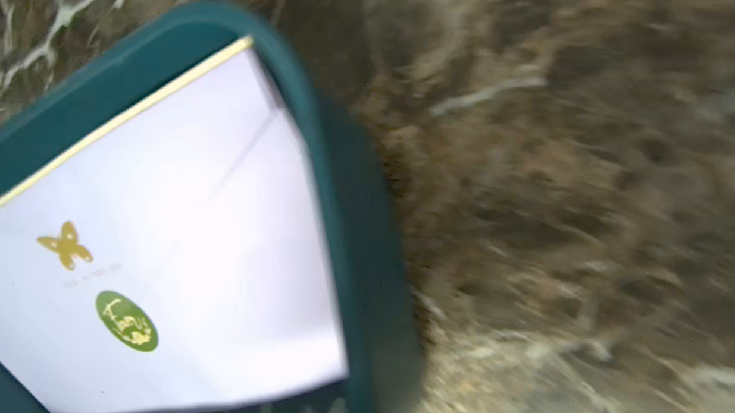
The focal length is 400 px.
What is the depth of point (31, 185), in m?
0.156
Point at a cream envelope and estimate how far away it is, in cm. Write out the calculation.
Position in the image: (141, 281)
Edge pixels: (72, 148), (239, 405)
Size in pixels = √((239 - 72)² + (405 - 148)²) = 306 px
True size ≈ 11.5 cm
Depth = focal length · true size / size in pixels = 400 · 11.5 / 306 = 15.0 cm
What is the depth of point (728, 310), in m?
0.120
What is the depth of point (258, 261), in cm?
14.0
